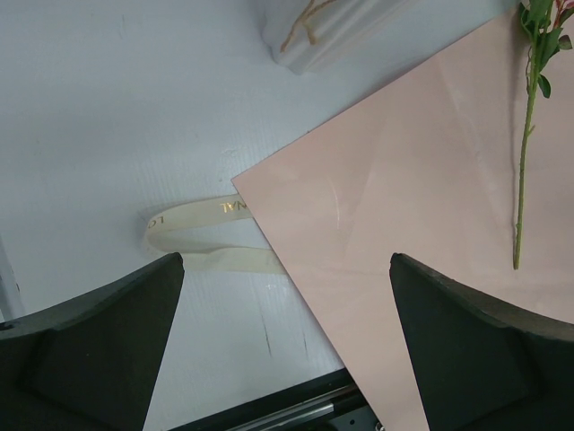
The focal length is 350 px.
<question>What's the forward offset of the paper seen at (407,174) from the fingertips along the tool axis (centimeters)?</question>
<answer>About 21.1 centimeters</answer>
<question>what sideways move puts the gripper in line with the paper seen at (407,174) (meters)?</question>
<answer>Right: 0.136 meters</answer>
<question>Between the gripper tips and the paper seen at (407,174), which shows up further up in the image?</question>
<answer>The paper seen at (407,174)</answer>
